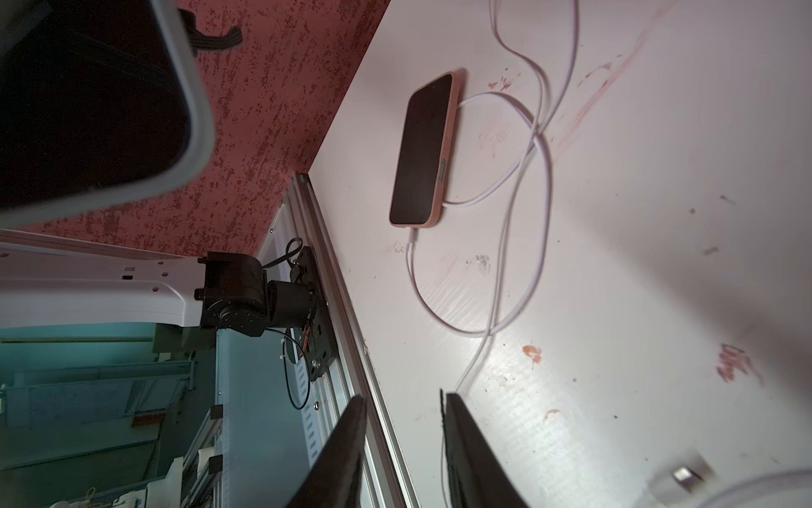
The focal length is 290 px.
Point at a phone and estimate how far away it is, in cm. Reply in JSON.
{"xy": [421, 175], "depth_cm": 29.3}
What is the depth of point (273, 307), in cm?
38.5
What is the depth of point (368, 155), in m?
0.406
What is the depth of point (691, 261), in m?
0.144
